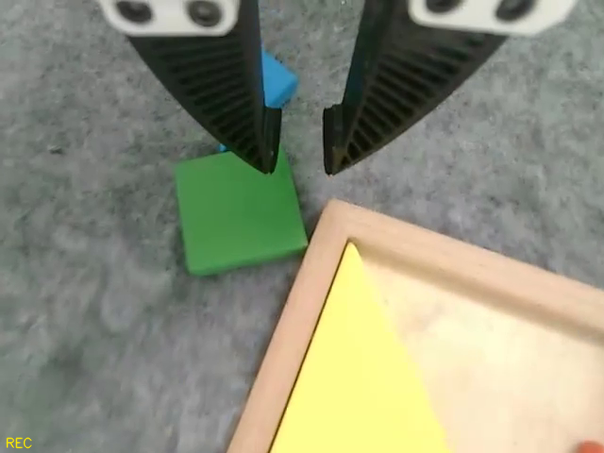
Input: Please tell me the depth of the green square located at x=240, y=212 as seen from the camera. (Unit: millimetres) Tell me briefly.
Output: The green square located at x=240, y=212 sits about 127 mm away.
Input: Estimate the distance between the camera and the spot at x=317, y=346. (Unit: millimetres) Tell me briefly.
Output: About 116 mm from the camera.
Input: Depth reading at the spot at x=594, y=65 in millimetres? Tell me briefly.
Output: That's 145 mm.
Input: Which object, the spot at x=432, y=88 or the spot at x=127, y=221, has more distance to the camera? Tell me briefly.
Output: Probably the spot at x=127, y=221.
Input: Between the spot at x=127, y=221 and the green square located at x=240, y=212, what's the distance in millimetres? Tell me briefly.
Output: Looks like 39 mm.
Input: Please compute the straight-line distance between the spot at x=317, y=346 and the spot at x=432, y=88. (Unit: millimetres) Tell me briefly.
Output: Roughly 71 mm.
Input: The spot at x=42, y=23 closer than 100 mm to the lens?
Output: no
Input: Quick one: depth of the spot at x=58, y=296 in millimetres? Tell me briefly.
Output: Roughly 132 mm from the viewpoint.
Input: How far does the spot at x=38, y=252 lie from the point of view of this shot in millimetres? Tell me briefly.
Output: It's roughly 136 mm from the lens.
